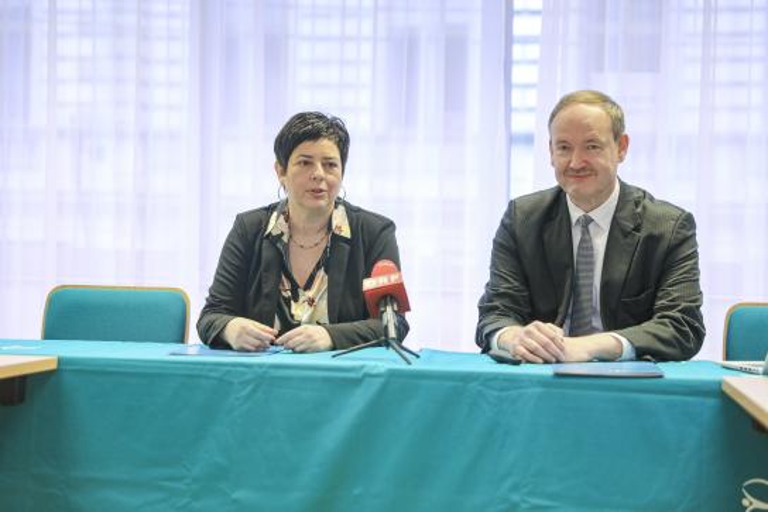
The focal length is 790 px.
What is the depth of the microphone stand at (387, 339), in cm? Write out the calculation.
Edge pixels: (332, 355), (419, 355)
Physical span across the line of sight ≈ 17.8 cm
Span in the image = 419 - 332 = 87 px
Depth = focal length · physical span / span in the image = 790 · 17.8 / 87 = 161.6 cm
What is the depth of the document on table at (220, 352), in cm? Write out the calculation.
Edge pixels: (173, 350), (284, 351)
Physical span across the line of sight ≈ 23.6 cm
Span in the image = √((284 - 173)² + (351 - 350)²) = 111 px
Depth = focal length · physical span / span in the image = 790 · 23.6 / 111 = 168.0 cm
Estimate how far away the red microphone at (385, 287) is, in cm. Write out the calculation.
Edge pixels: (384, 259), (400, 313)
Physical span across the line of sight ≈ 11.6 cm
Span in the image = √((400 - 384)² + (313 - 259)²) = 56 px
Depth = focal length · physical span / span in the image = 790 · 11.6 / 56 = 163.6 cm
